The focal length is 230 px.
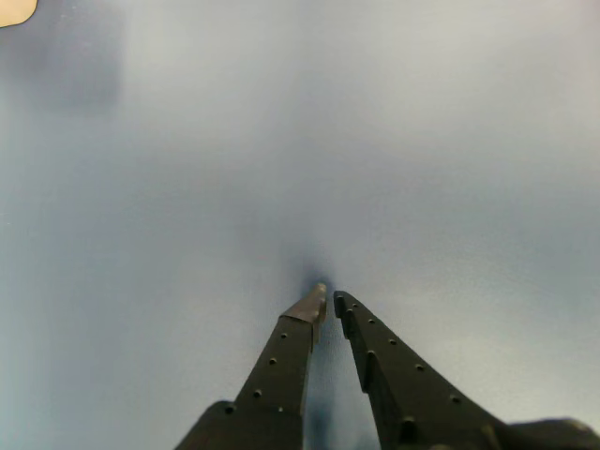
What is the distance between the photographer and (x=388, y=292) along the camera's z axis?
135 millimetres

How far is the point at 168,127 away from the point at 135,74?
4.8 cm

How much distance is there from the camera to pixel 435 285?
13.4cm

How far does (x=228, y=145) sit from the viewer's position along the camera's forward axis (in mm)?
151

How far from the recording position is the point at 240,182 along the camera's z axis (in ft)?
0.48

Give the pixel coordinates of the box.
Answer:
(14, 10)

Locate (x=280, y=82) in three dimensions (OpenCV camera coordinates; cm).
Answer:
(-0.8, -9.3, 15.2)

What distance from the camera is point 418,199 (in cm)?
13.9

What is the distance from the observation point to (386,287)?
0.446 feet

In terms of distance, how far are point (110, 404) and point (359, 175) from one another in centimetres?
21.1

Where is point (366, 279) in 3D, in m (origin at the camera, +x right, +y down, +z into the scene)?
(0.043, 0.033, 0.137)

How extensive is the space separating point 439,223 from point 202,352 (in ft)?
0.53

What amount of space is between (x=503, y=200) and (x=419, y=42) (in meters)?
0.11

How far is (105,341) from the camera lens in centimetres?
14.6

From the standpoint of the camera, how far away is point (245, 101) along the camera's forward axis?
0.500 ft
